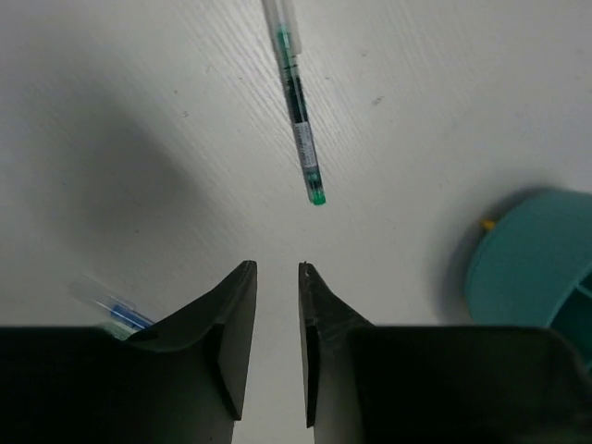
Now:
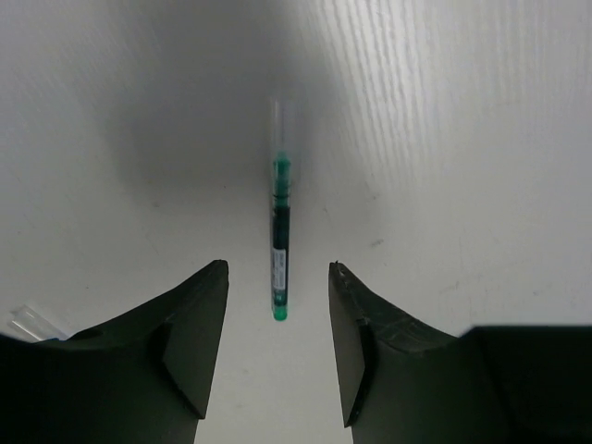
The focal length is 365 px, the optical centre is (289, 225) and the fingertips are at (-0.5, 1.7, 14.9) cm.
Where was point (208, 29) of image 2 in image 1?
out of view
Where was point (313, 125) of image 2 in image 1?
out of view
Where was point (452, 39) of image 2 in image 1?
out of view
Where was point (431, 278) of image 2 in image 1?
[433, 125]
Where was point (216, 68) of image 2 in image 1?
out of view
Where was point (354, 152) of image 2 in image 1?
[335, 11]
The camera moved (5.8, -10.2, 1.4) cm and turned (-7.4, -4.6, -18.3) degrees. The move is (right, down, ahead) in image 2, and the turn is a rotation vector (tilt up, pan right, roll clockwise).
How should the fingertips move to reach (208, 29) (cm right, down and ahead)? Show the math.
Match in image 1: out of view, so can't triangulate
Depth by eye ~ 15.5 cm
Right of the camera = (x - centre x) * depth / focal length = (208 - 289) * 15.5 / 365 = -3.4 cm
Down from the camera = (y - centre y) * depth / focal length = (29 - 225) * 15.5 / 365 = -8.3 cm
From the fingertips = (right, down, depth) - fingertips = (-3.4, -8.3, 15.5) - (-0.5, 1.7, 14.9) = (-2.9, -10.0, 0.6) cm
Between the fingers? no
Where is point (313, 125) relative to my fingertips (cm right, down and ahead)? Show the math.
Match in image 1: out of view, so can't triangulate
Depth by eye ~ 17.9 cm
Right of the camera = (x - centre x) * depth / focal length = (313 - 289) * 17.9 / 365 = 1.2 cm
Down from the camera = (y - centre y) * depth / focal length = (125 - 225) * 17.9 / 365 = -4.9 cm
From the fingertips = (right, down, depth) - fingertips = (1.2, -4.9, 17.9) - (-0.5, 1.7, 14.9) = (1.7, -6.6, 3.0) cm
Between the fingers? no
